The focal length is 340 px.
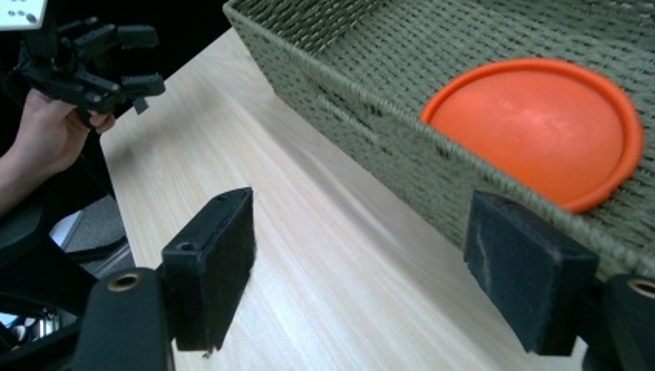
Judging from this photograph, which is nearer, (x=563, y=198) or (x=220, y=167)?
(x=563, y=198)

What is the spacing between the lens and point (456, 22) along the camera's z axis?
0.369 metres

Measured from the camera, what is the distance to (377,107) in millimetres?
192

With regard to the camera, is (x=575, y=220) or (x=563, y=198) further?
(x=563, y=198)

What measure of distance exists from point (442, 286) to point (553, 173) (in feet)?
0.366

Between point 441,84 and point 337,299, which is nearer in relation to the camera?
point 337,299

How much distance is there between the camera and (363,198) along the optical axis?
0.305 meters

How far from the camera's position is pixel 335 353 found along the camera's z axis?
9.71 inches

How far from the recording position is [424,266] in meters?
0.254

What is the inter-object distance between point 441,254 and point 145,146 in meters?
0.433

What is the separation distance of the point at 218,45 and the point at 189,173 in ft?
0.860

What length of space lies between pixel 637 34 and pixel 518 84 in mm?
113

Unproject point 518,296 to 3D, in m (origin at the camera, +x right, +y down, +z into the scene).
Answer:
(0.045, 0.026, 0.078)

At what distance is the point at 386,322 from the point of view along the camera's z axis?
0.244 meters

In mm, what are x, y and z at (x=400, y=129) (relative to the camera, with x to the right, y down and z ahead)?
(42, -32, 187)

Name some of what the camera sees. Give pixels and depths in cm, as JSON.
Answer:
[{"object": "plate", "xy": [541, 116], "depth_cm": 25.6}]

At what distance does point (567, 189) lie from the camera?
8.93 inches

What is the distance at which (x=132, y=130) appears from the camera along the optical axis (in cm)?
52.3
